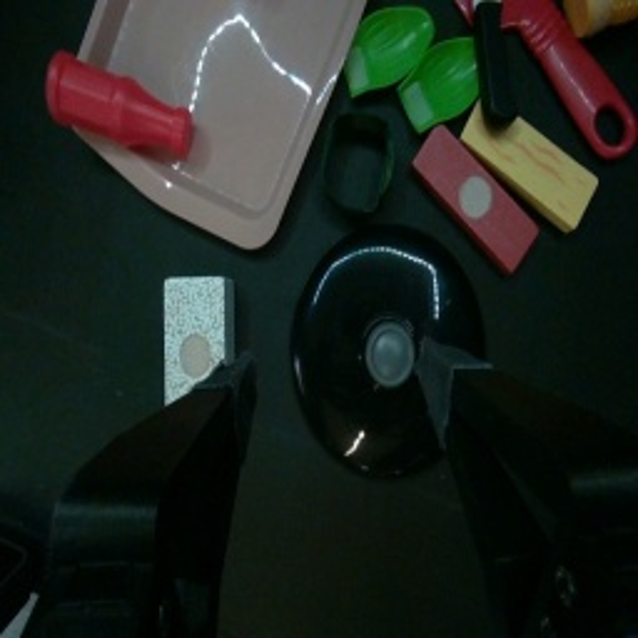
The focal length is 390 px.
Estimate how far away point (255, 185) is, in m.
0.235
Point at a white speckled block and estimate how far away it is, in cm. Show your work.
Position in the image: (198, 310)
Edges: (165, 340), (233, 340)
Apparent size = 233 - 165 = 68 px
Physical size ≈ 3.9 cm
Depth = focal length × physical size / apparent size = 390 × 3.9 / 68 = 22.4 cm
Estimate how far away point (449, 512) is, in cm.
22.9
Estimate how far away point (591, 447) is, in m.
0.076
